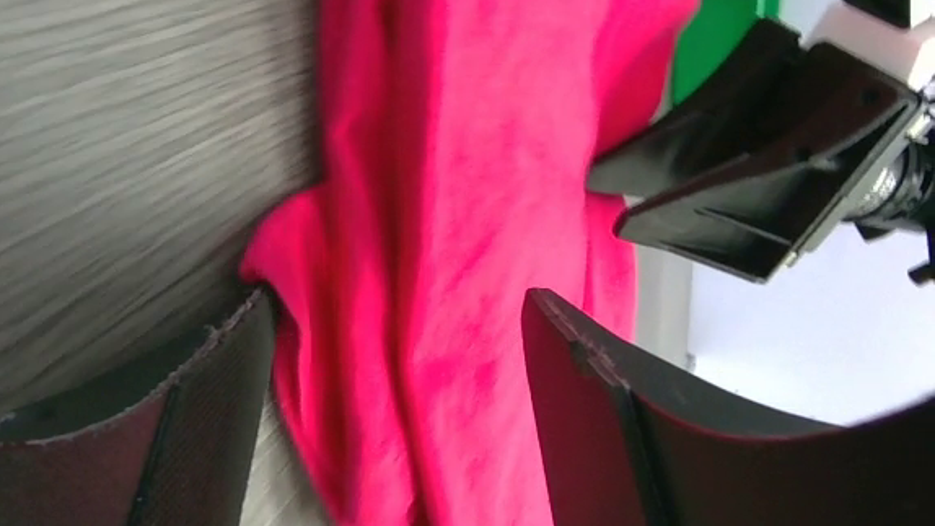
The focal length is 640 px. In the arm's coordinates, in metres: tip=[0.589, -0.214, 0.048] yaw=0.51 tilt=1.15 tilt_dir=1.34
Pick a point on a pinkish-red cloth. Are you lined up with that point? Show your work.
Pinkish-red cloth: pixel (496, 48)
Where the gripper would land if it went straight down: (372, 283)
Offset right in the image ≈ 0.034 m
Offset up in the image ≈ 0.057 m
Image right, in the arm's axes = (cos(yaw), sin(yaw)) = (cos(0.51), sin(0.51)) = (0.873, 0.488)
Image up, in the arm's axes = (-sin(yaw), cos(yaw)) = (-0.488, 0.873)
Move = offset right × image right + offset up × image up = 0.034 × (0.873, 0.488) + 0.057 × (-0.488, 0.873) = (0.002, 0.066) m
New position = tip + move = (0.589, -0.214) + (0.002, 0.066) = (0.591, -0.148) m
Distance to move = √(0.002² + 0.066²) = 0.066 m
Lined up (within 0.02 m)? 0.066 ≥ 0.02, so no
